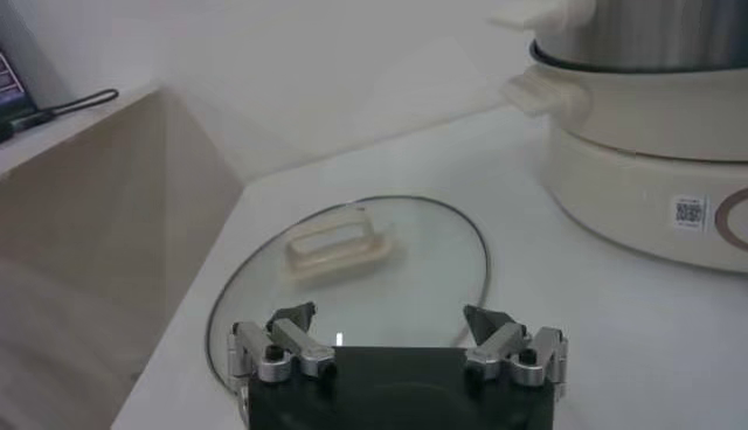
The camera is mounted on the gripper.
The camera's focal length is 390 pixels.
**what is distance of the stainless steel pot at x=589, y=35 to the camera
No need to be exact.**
24 cm

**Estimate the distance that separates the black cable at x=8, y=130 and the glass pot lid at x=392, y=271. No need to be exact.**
46 cm

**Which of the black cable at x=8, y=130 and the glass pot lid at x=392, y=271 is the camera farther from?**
The black cable

